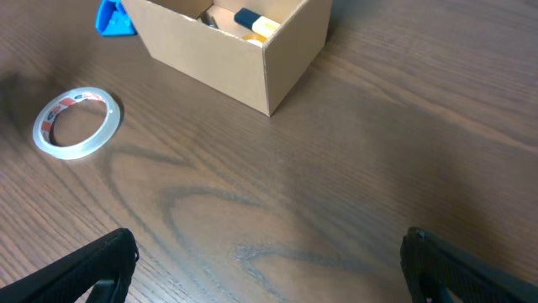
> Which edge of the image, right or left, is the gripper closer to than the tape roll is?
Right.
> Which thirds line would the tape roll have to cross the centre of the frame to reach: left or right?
Right.
